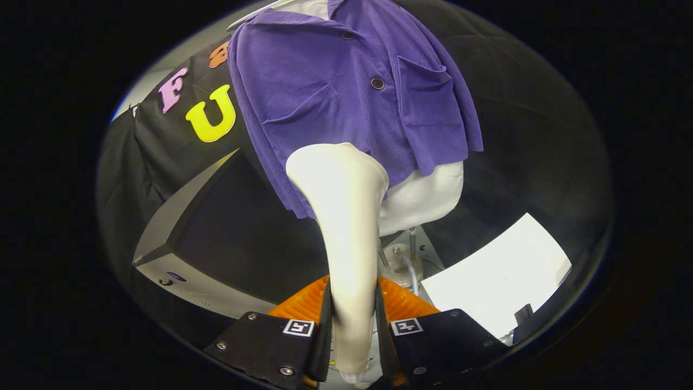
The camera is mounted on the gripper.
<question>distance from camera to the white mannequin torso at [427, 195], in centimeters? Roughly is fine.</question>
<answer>32 cm</answer>
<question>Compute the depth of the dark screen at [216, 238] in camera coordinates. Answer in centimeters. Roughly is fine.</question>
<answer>20 cm</answer>
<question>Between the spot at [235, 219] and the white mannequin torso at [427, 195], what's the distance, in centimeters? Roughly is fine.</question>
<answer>36 cm</answer>
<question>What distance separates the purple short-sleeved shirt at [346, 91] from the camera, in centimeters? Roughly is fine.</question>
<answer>22 cm</answer>
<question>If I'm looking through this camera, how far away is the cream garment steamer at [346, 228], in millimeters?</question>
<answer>121 mm</answer>
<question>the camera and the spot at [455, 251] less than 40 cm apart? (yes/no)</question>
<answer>no</answer>
